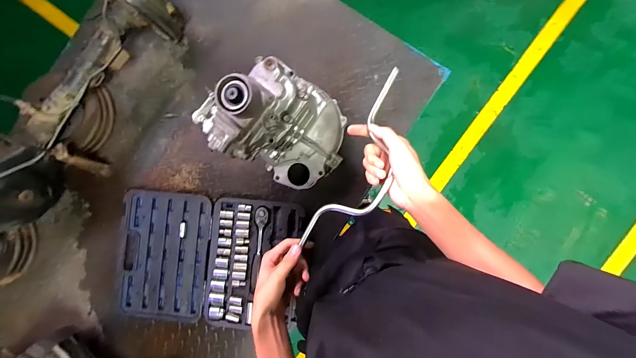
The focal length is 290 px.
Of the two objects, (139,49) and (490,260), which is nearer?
(490,260)

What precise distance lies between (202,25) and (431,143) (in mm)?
1181

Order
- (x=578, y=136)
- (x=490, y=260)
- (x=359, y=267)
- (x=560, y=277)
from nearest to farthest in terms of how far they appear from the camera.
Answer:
(x=560, y=277) < (x=490, y=260) < (x=359, y=267) < (x=578, y=136)

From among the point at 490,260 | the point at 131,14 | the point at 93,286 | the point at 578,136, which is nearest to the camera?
the point at 490,260

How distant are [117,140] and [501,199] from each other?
1727mm

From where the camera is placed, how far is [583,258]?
148.9 centimetres

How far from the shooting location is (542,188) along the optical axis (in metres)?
1.518

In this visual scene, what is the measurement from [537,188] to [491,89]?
57.0 cm

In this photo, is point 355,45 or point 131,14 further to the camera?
point 355,45

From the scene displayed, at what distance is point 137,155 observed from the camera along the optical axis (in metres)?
0.900

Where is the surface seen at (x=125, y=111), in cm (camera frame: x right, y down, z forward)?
(-57.8, -20.1, 87.3)

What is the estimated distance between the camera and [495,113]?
1.528 metres

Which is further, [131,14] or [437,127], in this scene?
[437,127]

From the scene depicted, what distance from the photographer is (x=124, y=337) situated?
84.2 cm

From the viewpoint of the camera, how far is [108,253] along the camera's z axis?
0.897 metres

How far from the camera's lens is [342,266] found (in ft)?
1.841

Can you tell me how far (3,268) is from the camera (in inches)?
33.01

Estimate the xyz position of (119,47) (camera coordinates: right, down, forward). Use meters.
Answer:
(-0.517, -0.343, 0.761)

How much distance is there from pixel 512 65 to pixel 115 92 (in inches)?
70.32

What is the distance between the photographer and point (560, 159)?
1.491 metres

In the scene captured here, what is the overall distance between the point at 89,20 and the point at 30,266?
0.784 meters

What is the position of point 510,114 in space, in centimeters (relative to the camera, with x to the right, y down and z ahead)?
(100.8, -33.5, 152.6)

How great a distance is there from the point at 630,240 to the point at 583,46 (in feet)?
3.412
